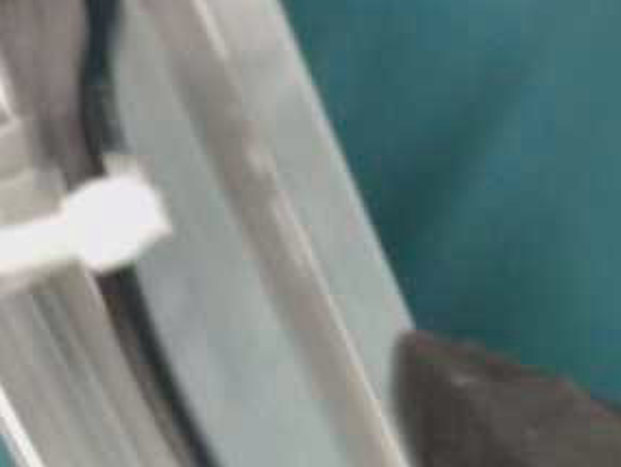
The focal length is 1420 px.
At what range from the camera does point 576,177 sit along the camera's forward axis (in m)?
0.25

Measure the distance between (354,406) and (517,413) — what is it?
9.4 centimetres

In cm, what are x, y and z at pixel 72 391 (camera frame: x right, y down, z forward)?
(-3.3, 2.2, 19.8)

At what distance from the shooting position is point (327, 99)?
23.2cm

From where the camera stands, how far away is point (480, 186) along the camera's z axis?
0.24m

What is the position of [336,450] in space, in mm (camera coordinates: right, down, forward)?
(4, 33, 213)

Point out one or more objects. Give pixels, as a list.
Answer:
- white ring (44, 230)

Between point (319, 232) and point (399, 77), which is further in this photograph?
point (399, 77)

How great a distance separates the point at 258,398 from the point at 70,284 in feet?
0.11

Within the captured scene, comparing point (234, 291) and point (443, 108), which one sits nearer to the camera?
point (234, 291)

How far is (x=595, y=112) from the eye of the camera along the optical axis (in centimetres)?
25.1

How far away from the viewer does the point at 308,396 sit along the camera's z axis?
20.9 centimetres

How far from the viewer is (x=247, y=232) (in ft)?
0.66

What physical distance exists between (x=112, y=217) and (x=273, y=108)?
2.19 inches

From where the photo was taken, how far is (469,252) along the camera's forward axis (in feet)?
0.80

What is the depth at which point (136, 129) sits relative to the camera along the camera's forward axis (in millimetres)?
193

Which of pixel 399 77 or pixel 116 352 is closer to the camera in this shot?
pixel 116 352

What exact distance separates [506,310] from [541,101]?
3.6cm
